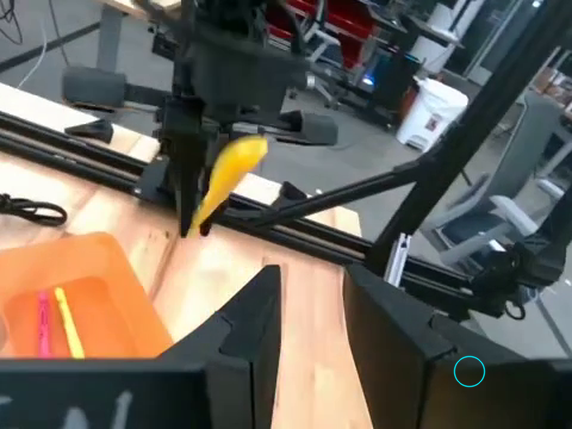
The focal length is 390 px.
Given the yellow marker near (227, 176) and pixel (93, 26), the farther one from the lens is pixel (93, 26).
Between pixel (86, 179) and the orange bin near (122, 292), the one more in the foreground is the orange bin near (122, 292).
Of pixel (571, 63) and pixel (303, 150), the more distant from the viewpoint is pixel (571, 63).
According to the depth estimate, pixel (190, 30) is 23.2 cm from the camera.
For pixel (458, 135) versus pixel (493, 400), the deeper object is pixel (458, 135).
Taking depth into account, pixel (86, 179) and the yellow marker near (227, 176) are 44.1 cm apart.
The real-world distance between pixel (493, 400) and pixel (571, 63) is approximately 568.5 cm.
